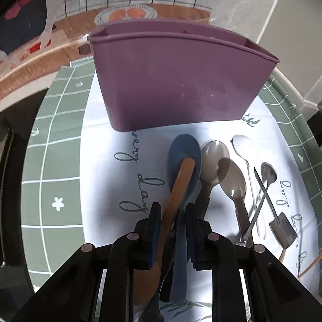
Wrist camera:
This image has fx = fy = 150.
The real-world distance between the small metal spoon at (x=269, y=173) and the spot at pixel (x=193, y=104) is approximately 13cm.
In camera coordinates, the spot at pixel (x=82, y=211) has a depth of 12cm.
From the lens, the blue spoon at (x=184, y=156) is about 14cm away.
